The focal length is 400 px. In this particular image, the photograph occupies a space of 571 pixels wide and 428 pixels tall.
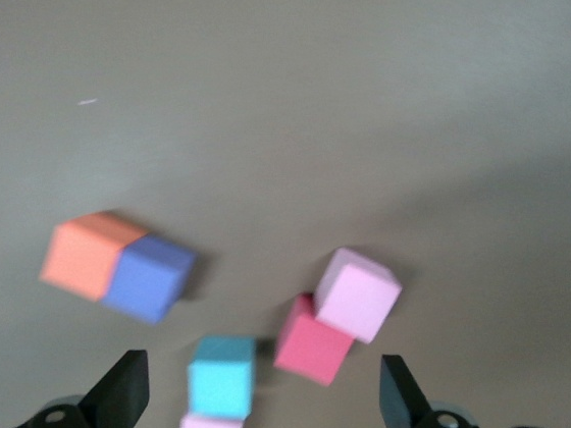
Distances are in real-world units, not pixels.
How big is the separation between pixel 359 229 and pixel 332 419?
23.1 cm

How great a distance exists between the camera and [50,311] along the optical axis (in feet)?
1.463

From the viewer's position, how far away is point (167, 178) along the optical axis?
41.9 centimetres

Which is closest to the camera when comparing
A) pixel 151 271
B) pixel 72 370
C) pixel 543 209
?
pixel 151 271

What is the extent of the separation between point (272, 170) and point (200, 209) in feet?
0.288

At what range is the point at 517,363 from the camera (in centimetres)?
44.2

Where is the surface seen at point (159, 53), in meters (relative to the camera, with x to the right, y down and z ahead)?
(-0.125, -0.160, 0.398)

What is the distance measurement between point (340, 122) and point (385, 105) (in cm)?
4.9

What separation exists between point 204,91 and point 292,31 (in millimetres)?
105

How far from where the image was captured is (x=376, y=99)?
1.314 feet

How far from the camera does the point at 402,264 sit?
1.404 ft

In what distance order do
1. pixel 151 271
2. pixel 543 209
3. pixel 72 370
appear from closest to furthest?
pixel 151 271 < pixel 543 209 < pixel 72 370

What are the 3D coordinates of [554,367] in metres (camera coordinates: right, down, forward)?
(0.309, 0.176, 0.442)

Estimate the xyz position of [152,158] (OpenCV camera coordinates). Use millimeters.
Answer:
(-139, -58, 416)

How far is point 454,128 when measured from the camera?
403mm

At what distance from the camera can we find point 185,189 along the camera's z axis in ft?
1.379

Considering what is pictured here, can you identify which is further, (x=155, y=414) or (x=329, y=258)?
(x=155, y=414)

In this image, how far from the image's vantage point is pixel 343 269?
370 millimetres

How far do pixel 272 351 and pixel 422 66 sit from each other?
1.128ft

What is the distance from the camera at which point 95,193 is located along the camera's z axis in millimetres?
423

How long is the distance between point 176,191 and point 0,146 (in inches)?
7.48

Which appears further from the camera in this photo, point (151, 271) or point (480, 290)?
point (480, 290)

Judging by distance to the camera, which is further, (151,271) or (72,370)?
(72,370)
